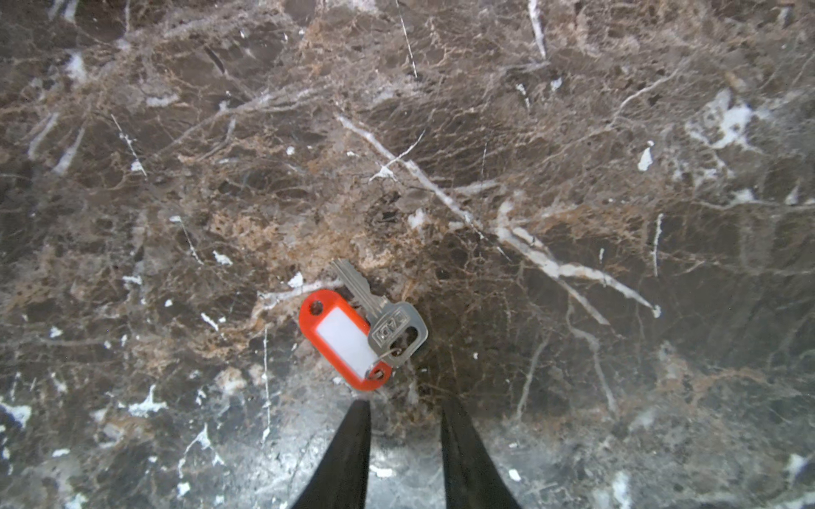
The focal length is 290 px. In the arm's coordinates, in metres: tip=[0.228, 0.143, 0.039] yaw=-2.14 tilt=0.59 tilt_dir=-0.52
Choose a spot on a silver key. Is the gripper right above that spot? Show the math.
Silver key: pixel (392, 319)
Where the gripper would land: (410, 385)
Error right in the picture ≈ -0.009 m
Error up in the picture ≈ 0.027 m
Picture right, in the arm's axes = (cos(yaw), sin(yaw)) = (cos(-2.14), sin(-2.14)) = (-0.539, -0.842)
Picture up, in the arm's axes = (-sin(yaw), cos(yaw)) = (0.842, -0.539)
Move = error right * picture right + error up * picture up = -0.009 * (-0.539, -0.842) + 0.027 * (0.842, -0.539) = (0.028, -0.007) m
Target = tip + move = (0.228, 0.143) + (0.028, -0.007) = (0.256, 0.136) m
Distance to move = sqrt(0.028^2 + (-0.007)^2) = 0.029 m
Lined up (within 0.02 m)? 0.029 >= 0.02, so no
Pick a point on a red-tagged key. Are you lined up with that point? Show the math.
Red-tagged key: pixel (335, 329)
Where the gripper would land: (410, 385)
Error right in the picture ≈ -0.033 m
Error up in the picture ≈ 0.022 m
Picture right, in the arm's axes = (cos(yaw), sin(yaw)) = (cos(-2.14), sin(-2.14)) = (-0.539, -0.842)
Picture up, in the arm's axes = (-sin(yaw), cos(yaw)) = (0.842, -0.539)
Move = error right * picture right + error up * picture up = -0.033 * (-0.539, -0.842) + 0.022 * (0.842, -0.539) = (0.036, 0.016) m
Target = tip + move = (0.228, 0.143) + (0.036, 0.016) = (0.264, 0.159) m
Distance to move = sqrt(0.036^2 + 0.016^2) = 0.039 m
Lined up (within 0.02 m)? 0.039 >= 0.02, so no
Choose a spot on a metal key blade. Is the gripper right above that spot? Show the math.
Metal key blade: pixel (352, 278)
Where the gripper would land: (410, 385)
Error right in the picture ≈ -0.027 m
Error up in the picture ≈ 0.043 m
Picture right, in the arm's axes = (cos(yaw), sin(yaw)) = (cos(-2.14), sin(-2.14)) = (-0.539, -0.842)
Picture up, in the arm's axes = (-sin(yaw), cos(yaw)) = (0.842, -0.539)
Move = error right * picture right + error up * picture up = -0.027 * (-0.539, -0.842) + 0.043 * (0.842, -0.539) = (0.051, 0.000) m
Target = tip + move = (0.228, 0.143) + (0.051, 0.000) = (0.279, 0.143) m
Distance to move = sqrt(0.051^2 + 0.000^2) = 0.051 m
Lined up (within 0.02 m)? 0.051 >= 0.02, so no
